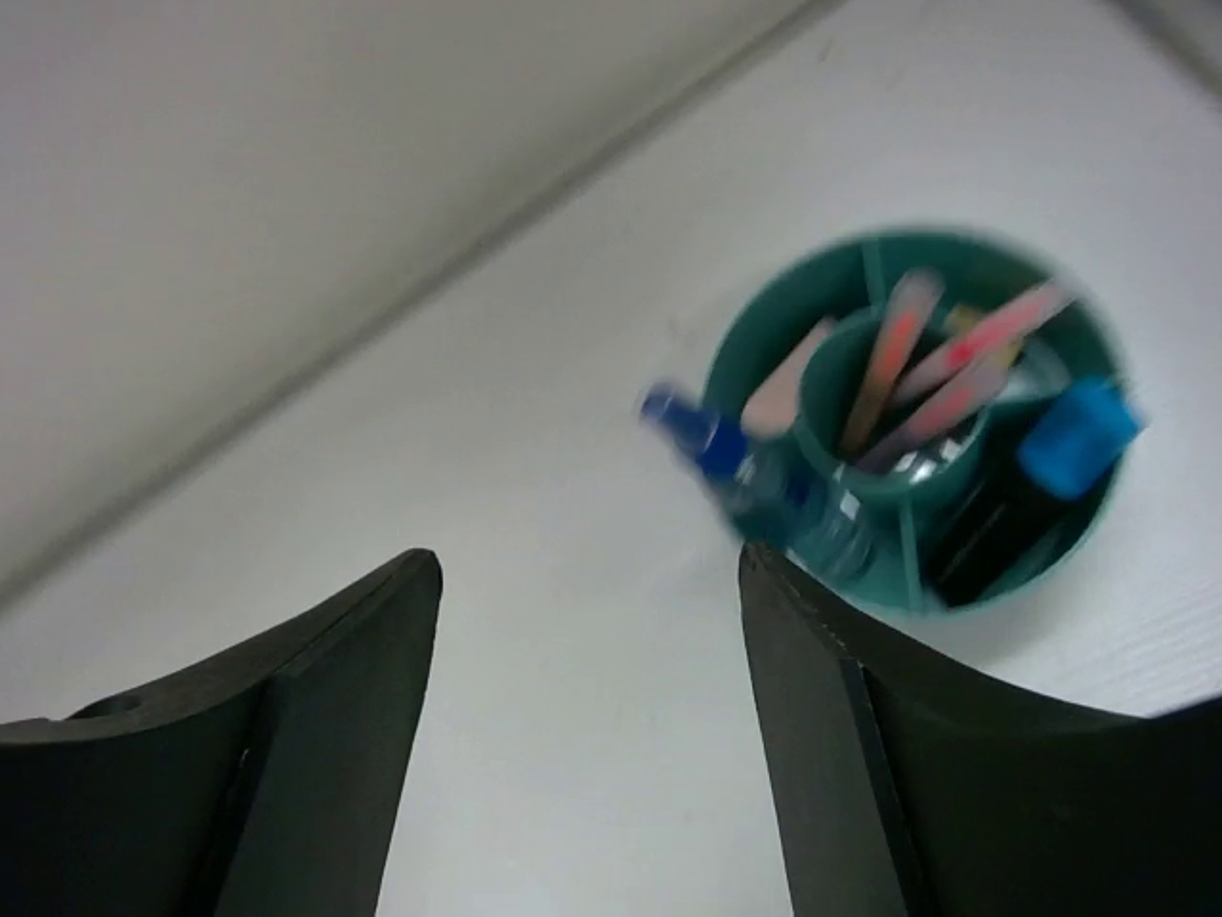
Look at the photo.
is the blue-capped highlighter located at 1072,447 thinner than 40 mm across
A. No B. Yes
B
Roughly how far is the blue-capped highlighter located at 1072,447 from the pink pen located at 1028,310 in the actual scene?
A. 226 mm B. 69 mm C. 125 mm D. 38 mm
B
